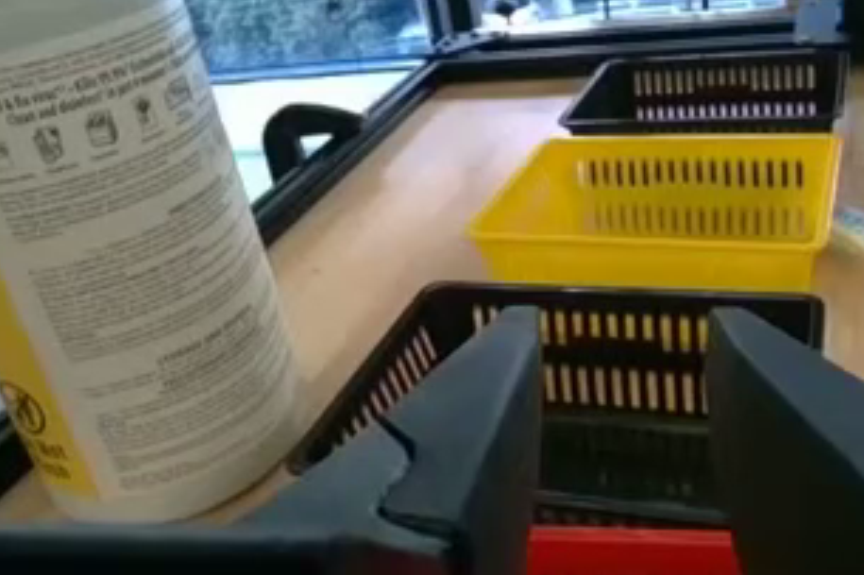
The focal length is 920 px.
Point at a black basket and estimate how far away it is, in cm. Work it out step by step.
Location: (763, 92)
Edges: (581, 93), (842, 90)
Size in the image = √((842 - 581)² + (93 - 90)²) = 261 px
Actual size ≈ 15.9 cm
Distance = focal length × actual size / size in the image = 920 × 15.9 / 261 = 56.0 cm
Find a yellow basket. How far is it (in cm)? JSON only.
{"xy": [644, 211], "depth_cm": 47.5}
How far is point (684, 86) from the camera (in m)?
0.598
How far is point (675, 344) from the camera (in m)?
0.328
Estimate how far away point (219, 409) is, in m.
0.337
